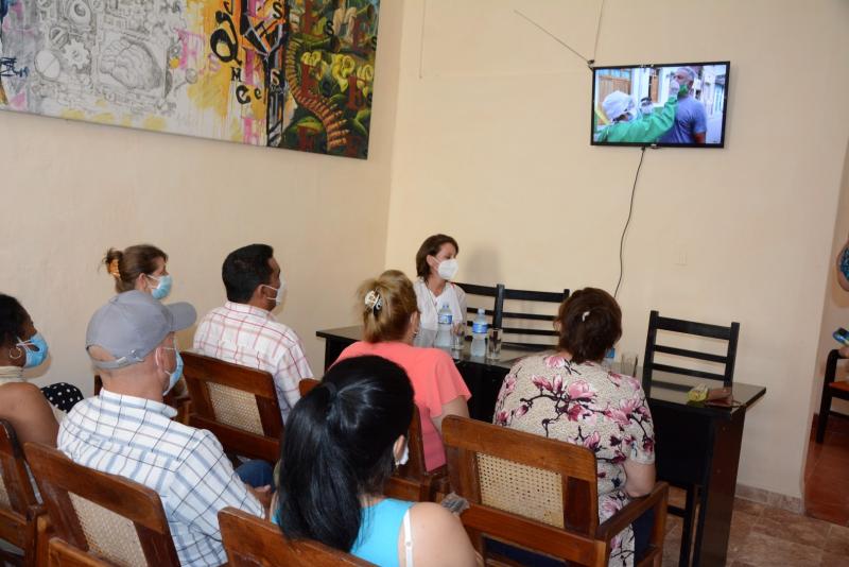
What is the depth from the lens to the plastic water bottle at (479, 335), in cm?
352.7
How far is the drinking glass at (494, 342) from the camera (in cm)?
350.4
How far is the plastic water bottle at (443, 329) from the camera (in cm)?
363.1
